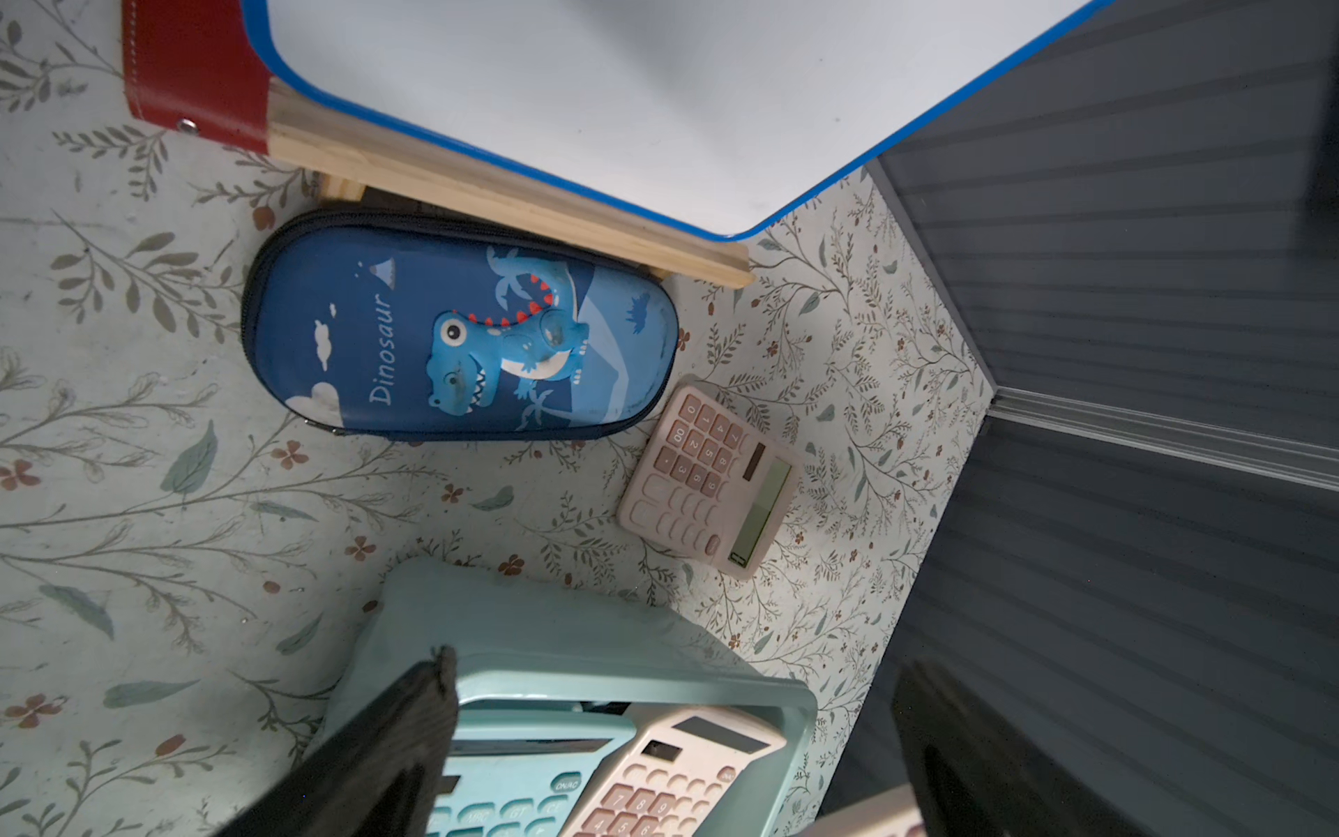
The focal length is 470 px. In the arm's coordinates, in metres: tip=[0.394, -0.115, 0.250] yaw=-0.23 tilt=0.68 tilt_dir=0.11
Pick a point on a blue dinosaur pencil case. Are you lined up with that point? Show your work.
Blue dinosaur pencil case: pixel (420, 326)
Going straight down, the gripper lands at: (439, 437)
Offset right in the picture ~ -0.003 m
Offset up in the picture ~ 0.056 m
Picture right, in the arm's axes = (cos(yaw), sin(yaw)) = (cos(-0.23), sin(-0.23)) = (0.974, -0.228)
Picture up, in the arm's axes = (-sin(yaw), cos(yaw)) = (0.228, 0.974)
Move = offset right * picture right + offset up * picture up = -0.003 * (0.974, -0.228) + 0.056 * (0.228, 0.974) = (0.010, 0.055) m
Target = tip + move = (0.394, -0.115) + (0.010, 0.055) = (0.404, -0.060) m
Length of the move = sqrt(0.010**2 + 0.055**2) = 0.056 m
Lined up (within 0.02 m)? 0.056 >= 0.02, so no
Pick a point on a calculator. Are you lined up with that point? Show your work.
Calculator: pixel (708, 495)
Going straight down, the gripper lands at: (439, 437)
Offset right in the picture ~ 0.200 m
Offset up in the picture ~ -0.087 m
Picture right, in the arm's axes = (cos(yaw), sin(yaw)) = (cos(-0.23), sin(-0.23)) = (0.974, -0.228)
Picture up, in the arm's axes = (-sin(yaw), cos(yaw)) = (0.228, 0.974)
Move = offset right * picture right + offset up * picture up = 0.200 * (0.974, -0.228) + (-0.087) * (0.228, 0.974) = (0.175, -0.130) m
Target = tip + move = (0.394, -0.115) + (0.175, -0.130) = (0.569, -0.245) m
Length of the move = sqrt(0.175**2 + (-0.130)**2) = 0.218 m
Lined up (within 0.02 m)? 0.218 >= 0.02, so no
